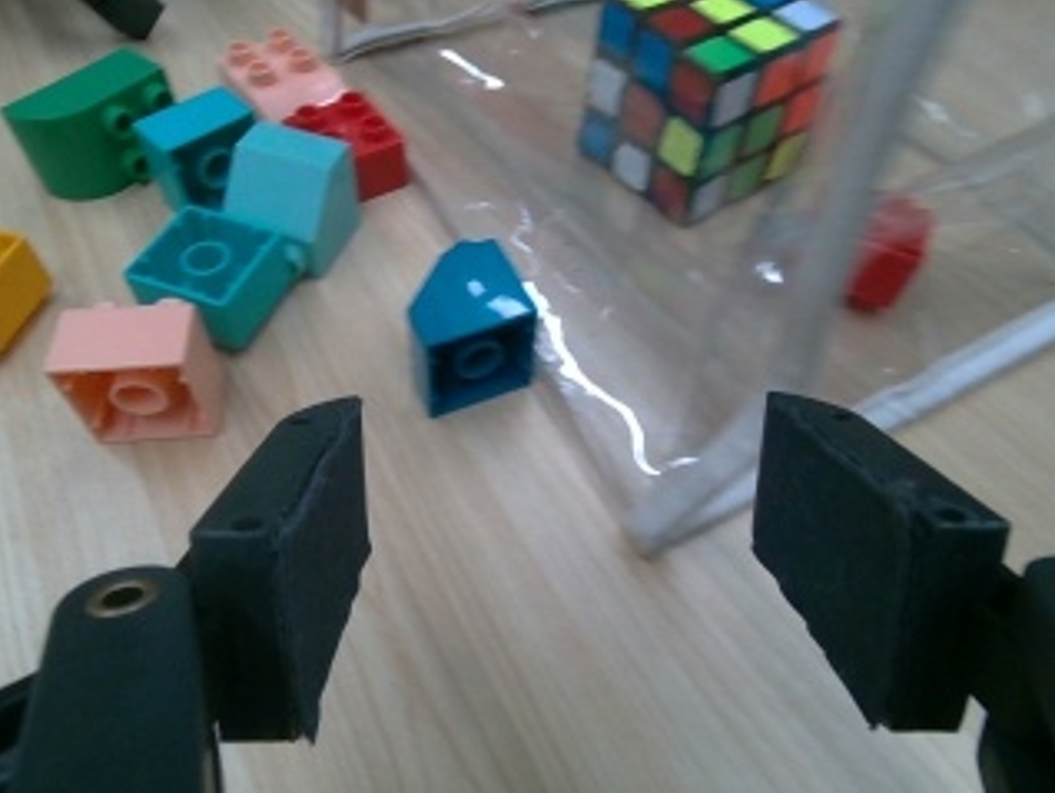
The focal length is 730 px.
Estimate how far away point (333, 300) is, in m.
0.223
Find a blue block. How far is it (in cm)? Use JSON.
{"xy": [472, 316], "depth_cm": 18.0}
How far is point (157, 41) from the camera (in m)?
0.306
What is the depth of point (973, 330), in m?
0.227
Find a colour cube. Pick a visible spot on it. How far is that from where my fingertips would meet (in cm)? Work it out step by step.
Where the fingertips would meet: pixel (560, 437), depth: about 11.2 cm
Colour cube: pixel (708, 74), depth: about 20.6 cm
Forward = object depth - fingertip depth = 20.6 - 11.2 = 9.4 cm
Right of the fingertips: about 5.0 cm
Down from the fingertips: about -9.8 cm
Straight-line distance = sqrt(forward^2 + right^2 + down^2) = sqrt(9.4^2 + 5.0^2 + (-9.8)^2) = 14.5 cm
